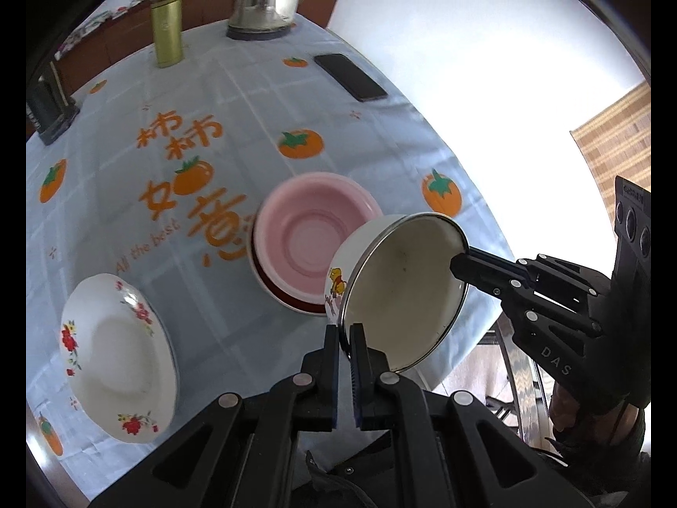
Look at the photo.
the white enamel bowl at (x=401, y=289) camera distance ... 17.2 centimeters
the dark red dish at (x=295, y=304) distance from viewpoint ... 18.9 centimeters
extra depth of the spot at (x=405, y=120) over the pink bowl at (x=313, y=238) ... 10.9 centimeters
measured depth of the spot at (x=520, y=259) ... 13.6 centimeters
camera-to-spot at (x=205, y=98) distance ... 26.0 centimeters
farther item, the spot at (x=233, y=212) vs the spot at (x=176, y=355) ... The spot at (x=233, y=212)
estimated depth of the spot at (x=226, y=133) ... 26.0 centimeters
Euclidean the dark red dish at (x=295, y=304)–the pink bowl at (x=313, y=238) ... 8.7 centimeters
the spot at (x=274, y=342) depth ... 23.2 centimeters
